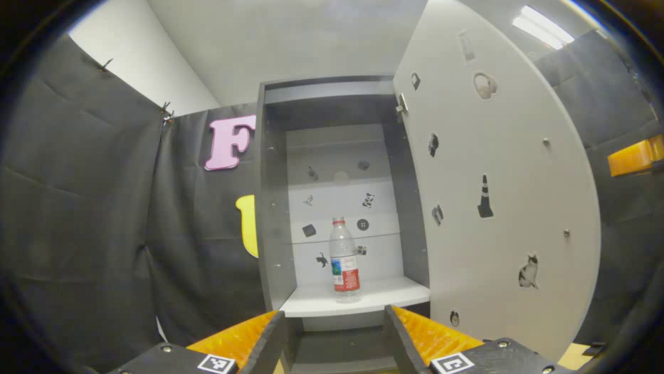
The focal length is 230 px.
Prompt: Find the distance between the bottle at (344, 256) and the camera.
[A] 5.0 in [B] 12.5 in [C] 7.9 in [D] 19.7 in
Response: D

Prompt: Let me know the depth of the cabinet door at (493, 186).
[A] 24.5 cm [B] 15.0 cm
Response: A

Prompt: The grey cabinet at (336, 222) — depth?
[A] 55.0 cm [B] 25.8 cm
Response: A

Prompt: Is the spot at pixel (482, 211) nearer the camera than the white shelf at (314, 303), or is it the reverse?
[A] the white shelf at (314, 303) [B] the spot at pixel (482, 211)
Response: B

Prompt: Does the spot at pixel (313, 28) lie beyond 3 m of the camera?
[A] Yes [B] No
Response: B

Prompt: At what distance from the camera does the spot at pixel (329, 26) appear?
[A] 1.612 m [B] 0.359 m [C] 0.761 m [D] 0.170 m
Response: A

